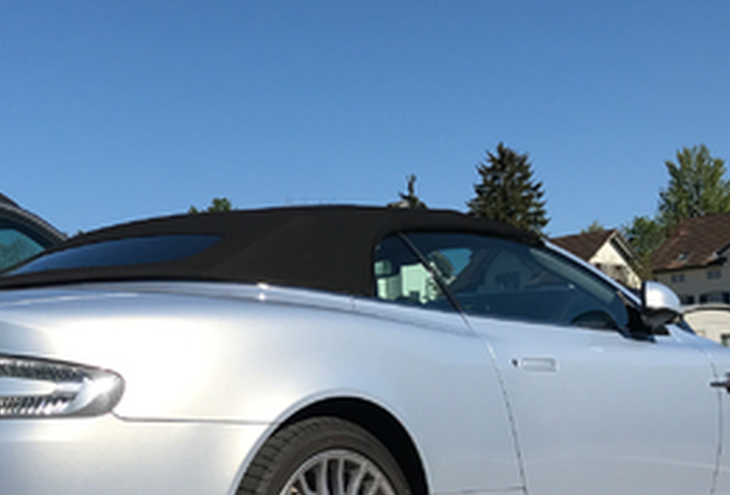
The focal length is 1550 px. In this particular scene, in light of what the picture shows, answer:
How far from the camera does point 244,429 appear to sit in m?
3.66

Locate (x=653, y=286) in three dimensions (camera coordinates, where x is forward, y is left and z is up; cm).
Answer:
(552, -101, -14)

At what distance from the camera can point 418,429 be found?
4162 mm

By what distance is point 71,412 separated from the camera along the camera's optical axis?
3410 mm

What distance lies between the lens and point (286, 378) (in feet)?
12.4

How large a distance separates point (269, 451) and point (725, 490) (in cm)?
246

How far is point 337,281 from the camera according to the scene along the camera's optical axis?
4380 mm

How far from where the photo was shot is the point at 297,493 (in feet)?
12.5

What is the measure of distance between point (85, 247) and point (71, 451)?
5.20 feet

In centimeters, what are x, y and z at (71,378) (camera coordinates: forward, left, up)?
(345, 66, -29)

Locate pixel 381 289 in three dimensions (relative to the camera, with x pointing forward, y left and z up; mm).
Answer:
(4511, -47, -123)

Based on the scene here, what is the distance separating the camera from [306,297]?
13.7ft

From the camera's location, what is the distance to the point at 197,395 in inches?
141

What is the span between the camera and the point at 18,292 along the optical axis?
414 centimetres

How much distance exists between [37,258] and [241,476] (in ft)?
5.25
